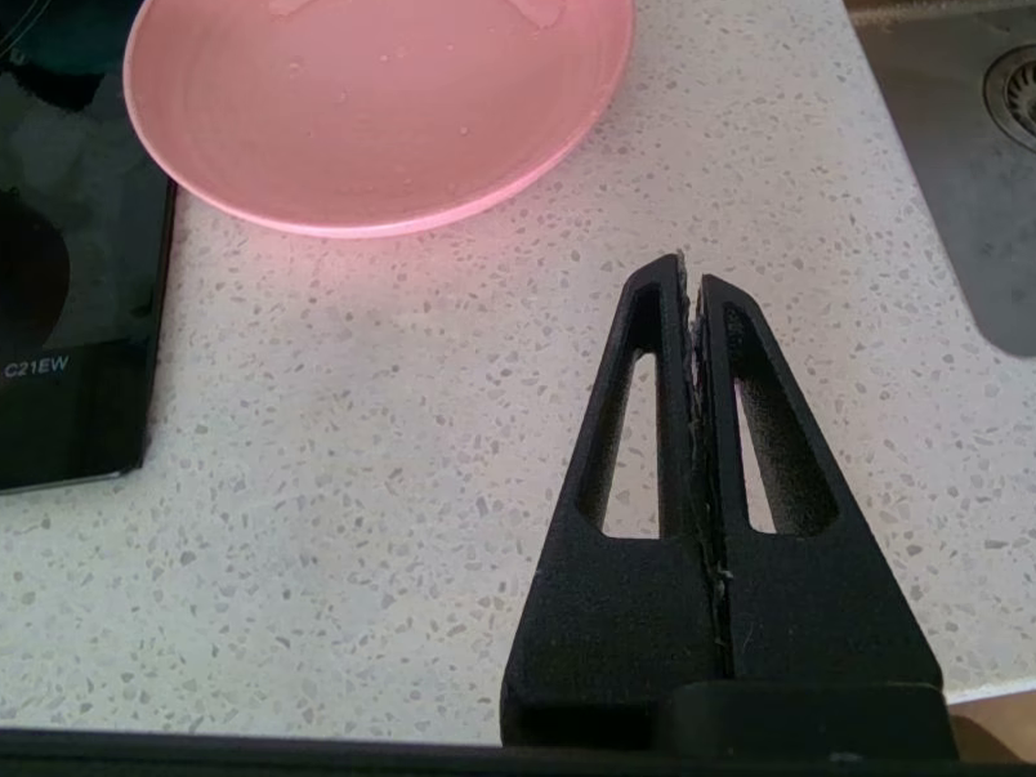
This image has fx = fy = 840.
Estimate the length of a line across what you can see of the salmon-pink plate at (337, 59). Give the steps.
Physical size ~ 19.9 cm
Endpoints: (126, 102), (633, 1)
Size in pixels = sqrt((633 - 126)**2 + (102 - 1)**2) = 517 px
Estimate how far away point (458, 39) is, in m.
0.37
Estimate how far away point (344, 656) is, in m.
0.25
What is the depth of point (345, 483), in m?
0.28
